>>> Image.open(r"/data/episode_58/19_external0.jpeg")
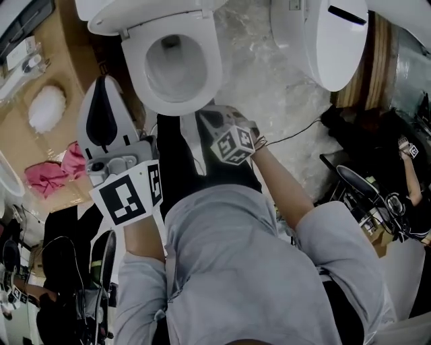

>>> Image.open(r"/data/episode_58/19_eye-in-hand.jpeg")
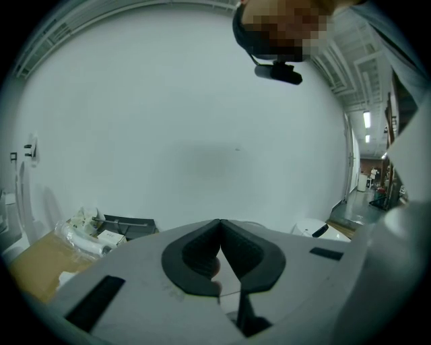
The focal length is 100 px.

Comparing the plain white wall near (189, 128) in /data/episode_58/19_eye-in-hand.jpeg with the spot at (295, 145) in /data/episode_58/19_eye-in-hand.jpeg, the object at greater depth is the spot at (295, 145) in /data/episode_58/19_eye-in-hand.jpeg.
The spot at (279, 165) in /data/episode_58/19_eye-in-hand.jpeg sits 55 centimetres from the camera.
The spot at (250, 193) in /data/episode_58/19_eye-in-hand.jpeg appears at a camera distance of 51 centimetres.
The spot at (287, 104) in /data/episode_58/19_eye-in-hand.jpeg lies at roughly 55 centimetres from the camera.
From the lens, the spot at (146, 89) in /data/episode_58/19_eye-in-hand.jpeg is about 34 centimetres away.
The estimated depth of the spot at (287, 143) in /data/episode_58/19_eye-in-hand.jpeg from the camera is 56 centimetres.
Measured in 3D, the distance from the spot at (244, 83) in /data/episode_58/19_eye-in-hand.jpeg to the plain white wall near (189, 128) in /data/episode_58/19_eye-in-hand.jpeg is 42 centimetres.
